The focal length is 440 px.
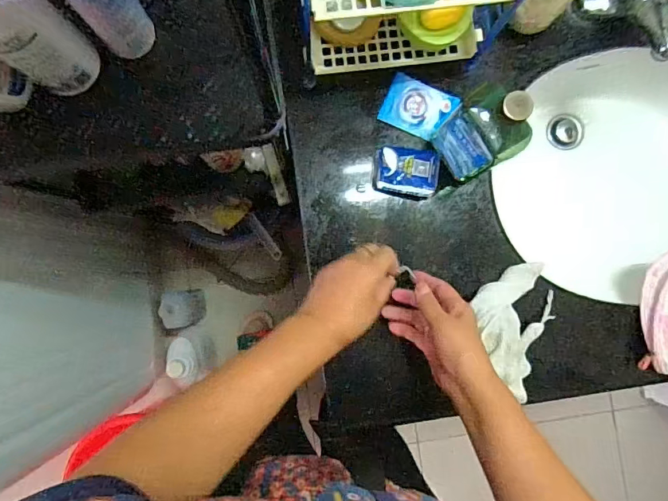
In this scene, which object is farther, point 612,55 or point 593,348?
point 612,55

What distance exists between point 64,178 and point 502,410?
2.331 feet

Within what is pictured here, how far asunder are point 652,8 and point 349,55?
1.281 feet

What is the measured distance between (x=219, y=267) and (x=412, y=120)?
856mm

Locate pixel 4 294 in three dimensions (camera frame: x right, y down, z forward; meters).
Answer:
(-0.477, 0.064, 0.636)

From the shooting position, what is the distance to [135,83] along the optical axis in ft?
2.427

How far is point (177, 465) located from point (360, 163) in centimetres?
41.0

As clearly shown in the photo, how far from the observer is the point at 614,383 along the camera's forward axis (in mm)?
586

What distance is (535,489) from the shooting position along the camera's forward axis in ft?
1.233

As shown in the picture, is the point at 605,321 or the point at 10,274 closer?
the point at 605,321

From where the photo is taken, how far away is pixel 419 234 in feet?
1.912

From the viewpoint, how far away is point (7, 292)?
2.107ft

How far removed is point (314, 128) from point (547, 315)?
394 millimetres

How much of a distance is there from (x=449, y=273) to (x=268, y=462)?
32.0 centimetres

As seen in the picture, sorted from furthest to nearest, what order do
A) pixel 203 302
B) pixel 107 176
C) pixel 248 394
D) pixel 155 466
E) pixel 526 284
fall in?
pixel 203 302 → pixel 107 176 → pixel 526 284 → pixel 248 394 → pixel 155 466

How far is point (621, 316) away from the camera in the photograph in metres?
0.583

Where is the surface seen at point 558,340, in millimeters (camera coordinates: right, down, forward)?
(301, 120, 589)

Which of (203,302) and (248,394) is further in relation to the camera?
(203,302)

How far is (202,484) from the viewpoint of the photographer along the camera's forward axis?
0.333 metres

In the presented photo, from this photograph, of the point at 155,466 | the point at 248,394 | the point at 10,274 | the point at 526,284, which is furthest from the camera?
the point at 10,274

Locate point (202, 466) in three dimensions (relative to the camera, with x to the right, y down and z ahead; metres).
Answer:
(-0.100, 0.165, 0.335)

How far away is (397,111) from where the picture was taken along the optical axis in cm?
58.0

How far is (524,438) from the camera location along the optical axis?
394 millimetres
